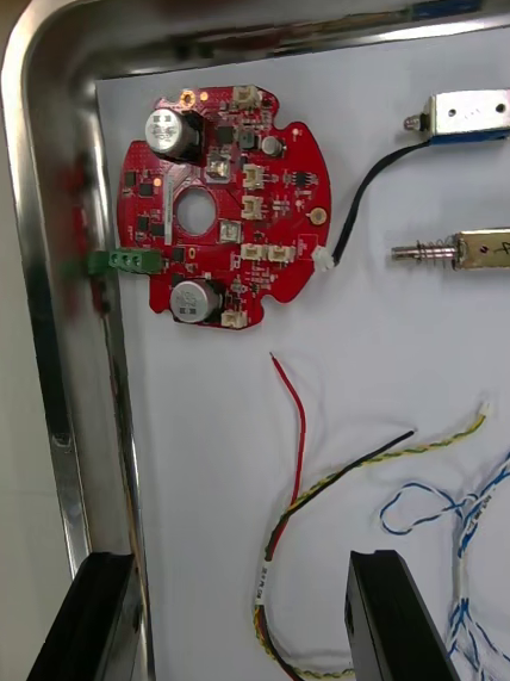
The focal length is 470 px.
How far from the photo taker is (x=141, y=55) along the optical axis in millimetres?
179

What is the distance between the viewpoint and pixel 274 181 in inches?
6.78

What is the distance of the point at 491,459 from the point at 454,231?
0.09 metres

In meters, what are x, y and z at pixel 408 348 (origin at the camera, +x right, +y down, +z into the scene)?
(0.061, 0.003, 0.189)

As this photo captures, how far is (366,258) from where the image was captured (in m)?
0.18

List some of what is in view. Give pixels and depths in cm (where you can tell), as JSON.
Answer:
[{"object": "black cable", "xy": [350, 220]}, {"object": "round red circuit board", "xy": [219, 206], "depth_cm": 18.1}]

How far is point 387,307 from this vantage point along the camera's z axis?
0.613ft

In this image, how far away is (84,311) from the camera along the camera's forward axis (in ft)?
0.64

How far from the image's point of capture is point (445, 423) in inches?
7.55

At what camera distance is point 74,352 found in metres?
0.19

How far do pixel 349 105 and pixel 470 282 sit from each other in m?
0.08

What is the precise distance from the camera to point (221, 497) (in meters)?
0.21

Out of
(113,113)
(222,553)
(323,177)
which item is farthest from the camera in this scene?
(222,553)

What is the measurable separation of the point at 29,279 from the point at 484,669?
255 mm

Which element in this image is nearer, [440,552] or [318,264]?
[318,264]

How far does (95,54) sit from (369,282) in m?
0.14

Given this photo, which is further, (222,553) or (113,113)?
(222,553)

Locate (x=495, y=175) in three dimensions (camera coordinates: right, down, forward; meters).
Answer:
(0.088, -0.060, 0.172)
